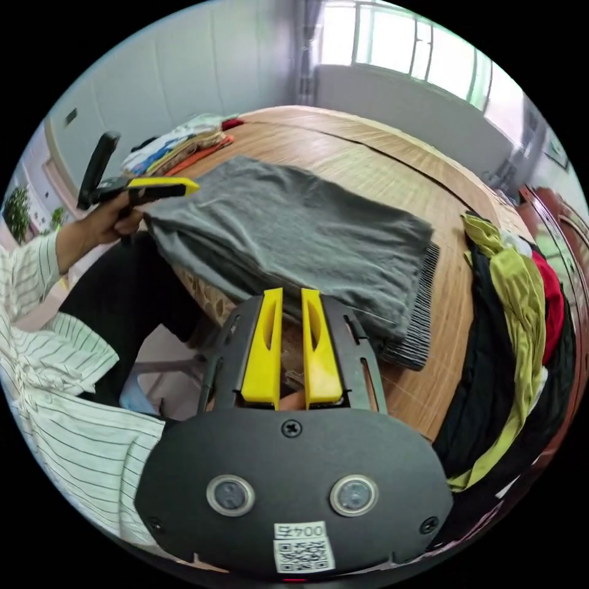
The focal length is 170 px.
**Need the farther of pixel (367, 303) and pixel (190, 172) from the camera.**
pixel (190, 172)

**Quick one: how much further out is pixel (282, 208) than pixel (364, 237), in cm? Leave out the unit.**
4.2

**pixel (352, 358) vs pixel (178, 406), which is further away**
pixel (178, 406)

**How far back from the lens is pixel (342, 153), in cm? Leave out the unit.**
47.5

